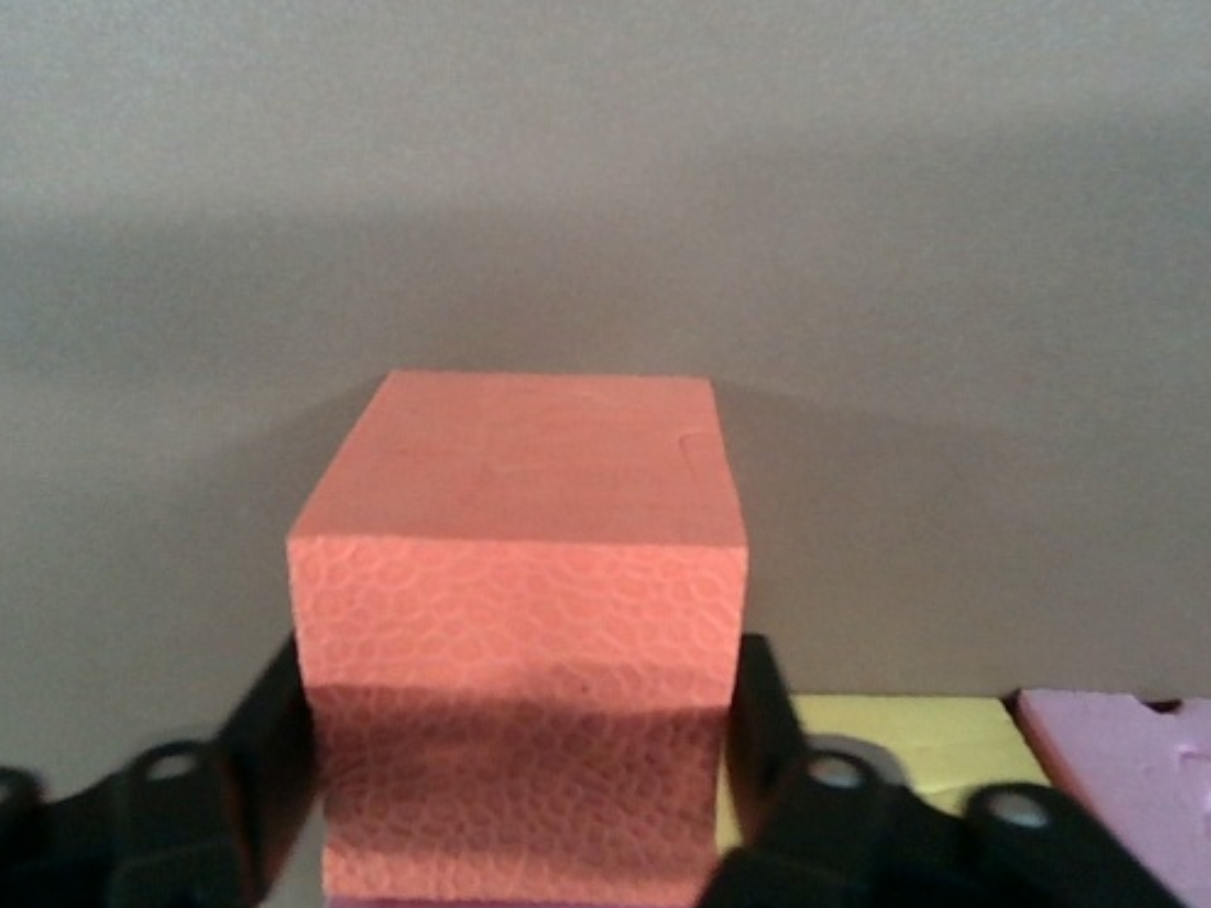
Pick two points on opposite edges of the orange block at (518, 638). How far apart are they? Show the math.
Real size ≈ 5.7 cm
Edges: (300, 634), (738, 643)
Apparent size = √((738 - 300)² + (643 - 634)²) = 438 px
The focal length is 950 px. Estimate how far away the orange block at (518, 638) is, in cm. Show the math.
Distance from the camera = focal length × real size / apparent size = 950 × 5.7 / 438 = 12.4 cm
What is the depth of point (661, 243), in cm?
16.7
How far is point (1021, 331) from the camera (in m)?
0.170
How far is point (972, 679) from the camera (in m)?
0.192
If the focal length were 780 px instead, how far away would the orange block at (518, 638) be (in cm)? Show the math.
Distance from the camera = focal length × real size / apparent size = 780 × 5.7 / 438 = 10.2 cm
